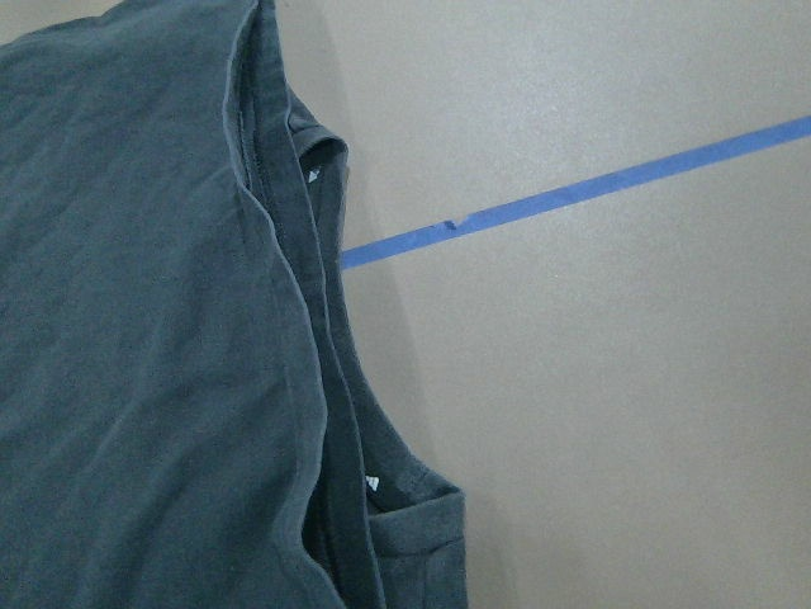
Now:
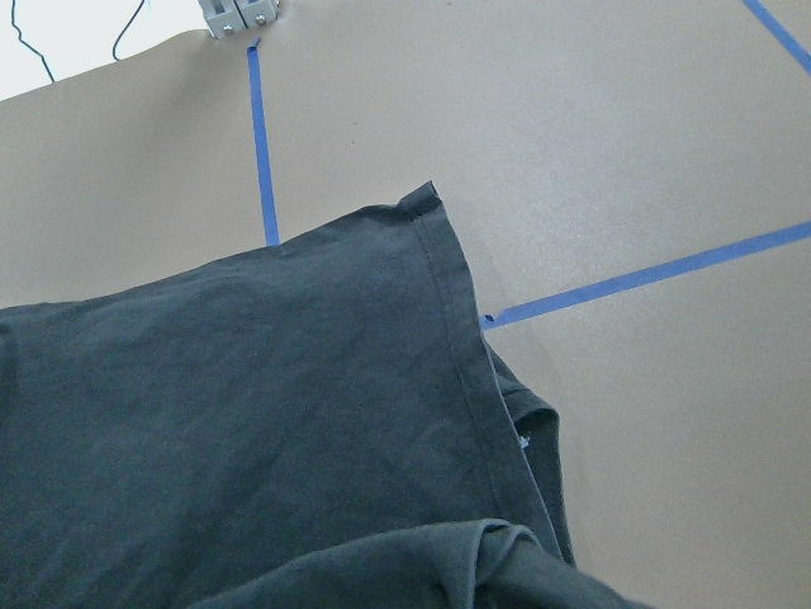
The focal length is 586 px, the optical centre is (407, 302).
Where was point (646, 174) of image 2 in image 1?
[659, 40]
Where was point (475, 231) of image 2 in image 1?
[437, 115]
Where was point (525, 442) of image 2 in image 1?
moved
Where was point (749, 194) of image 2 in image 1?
[791, 65]
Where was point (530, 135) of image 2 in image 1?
out of view
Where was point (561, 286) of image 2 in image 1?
[544, 183]
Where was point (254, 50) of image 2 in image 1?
out of view
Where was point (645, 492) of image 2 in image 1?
[643, 449]
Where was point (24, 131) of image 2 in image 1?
out of view
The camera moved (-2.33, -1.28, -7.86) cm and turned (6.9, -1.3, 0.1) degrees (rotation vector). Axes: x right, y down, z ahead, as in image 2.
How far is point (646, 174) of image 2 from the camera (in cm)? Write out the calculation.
Match in image 1: (659, 40)
Lens distortion: small
With the camera's turn undone = (659, 40) rotated by (-6.9, 1.3, -0.1) degrees = (663, 118)
Disparity in y = 118 - 174 = -56 px
Pixels from centre = 118 - 302 = -184 px
Depth = (focal length * move down - pixels from centre * move ahead) / disparity = (586 * (-1.28) - (-184) * (-7.86)) / (-56) = (-750.08 - 1446.24) / (-56) = -2196.32 / (-56) = 39.2 cm
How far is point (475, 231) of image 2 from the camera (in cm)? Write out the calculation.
Match in image 1: (437, 115)
Lens distortion: small
With the camera's turn undone = (437, 115) rotated by (-6.9, 1.3, -0.1) degrees = (449, 190)
Disparity in y = 190 - 231 = -41 px
Pixels from centre = 190 - 302 = -112 px
Depth = (focal length * move down - pixels from centre * move ahead) / disparity = (586 * (-1.28) - (-112) * (-7.86)) / (-41) = (-750.08 - 880.32) / (-41) = -1630.4 / (-41) = 39.8 cm
